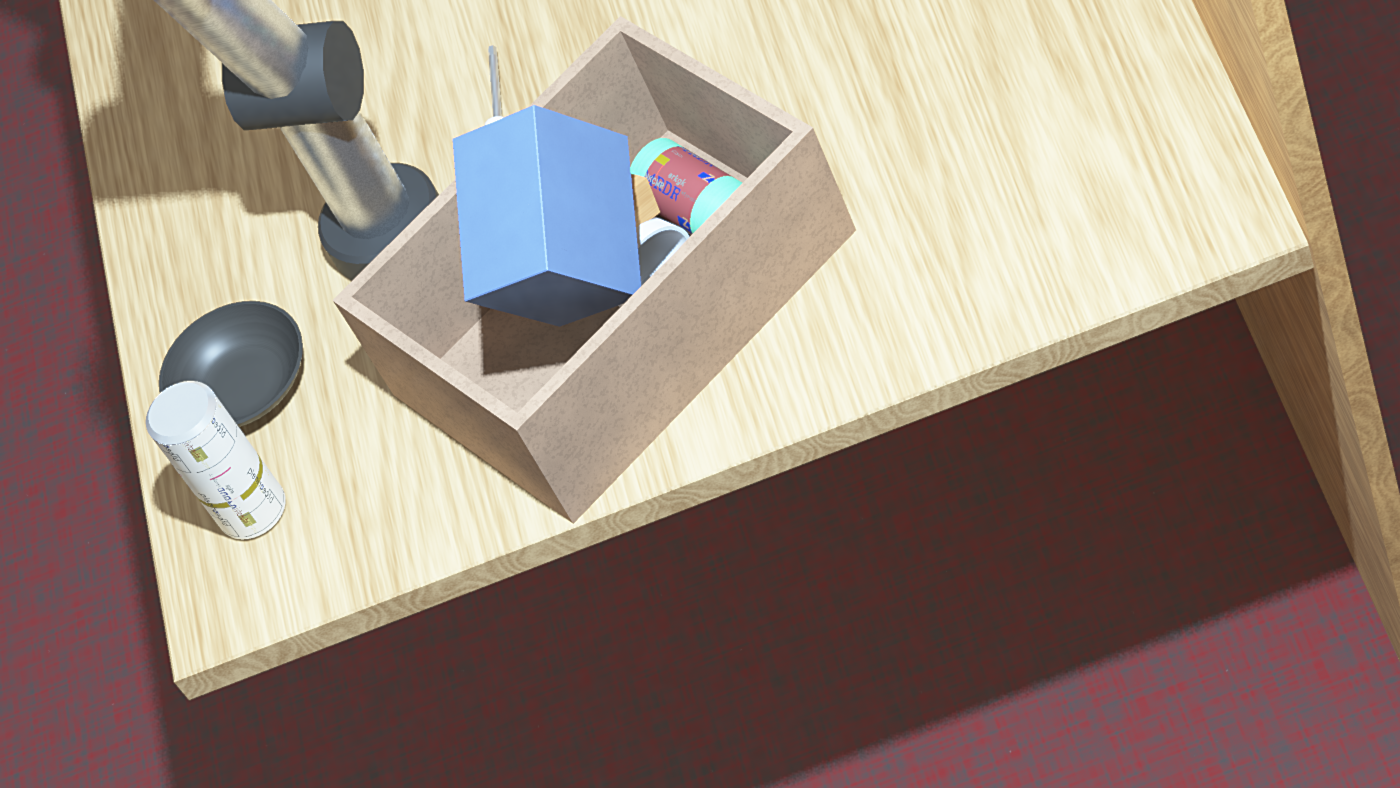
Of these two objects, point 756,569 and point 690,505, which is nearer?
point 690,505

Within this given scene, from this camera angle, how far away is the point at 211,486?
2.355 metres

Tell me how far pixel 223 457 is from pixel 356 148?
0.255 meters

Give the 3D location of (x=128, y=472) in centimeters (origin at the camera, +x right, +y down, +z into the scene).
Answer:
(-58.1, 8.0, 339.5)

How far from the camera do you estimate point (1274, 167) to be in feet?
7.600

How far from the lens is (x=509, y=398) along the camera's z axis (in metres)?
2.414

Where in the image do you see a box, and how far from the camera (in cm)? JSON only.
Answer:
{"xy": [546, 217], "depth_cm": 225.8}

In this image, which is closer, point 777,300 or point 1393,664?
point 777,300

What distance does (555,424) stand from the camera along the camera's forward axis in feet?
7.449

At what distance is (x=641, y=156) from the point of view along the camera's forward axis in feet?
8.004

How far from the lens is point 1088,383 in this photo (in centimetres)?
311.1

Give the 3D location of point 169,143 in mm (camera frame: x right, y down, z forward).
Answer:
(-424, -200, 2669)

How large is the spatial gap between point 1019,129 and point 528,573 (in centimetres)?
92.6

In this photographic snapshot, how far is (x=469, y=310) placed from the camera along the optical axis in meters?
2.452

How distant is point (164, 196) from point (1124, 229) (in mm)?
779

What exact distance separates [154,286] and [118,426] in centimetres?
87.5

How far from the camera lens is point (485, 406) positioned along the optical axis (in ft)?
7.426

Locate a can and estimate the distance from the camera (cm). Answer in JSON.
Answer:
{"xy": [215, 459], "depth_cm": 233.5}

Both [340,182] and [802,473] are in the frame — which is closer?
[340,182]
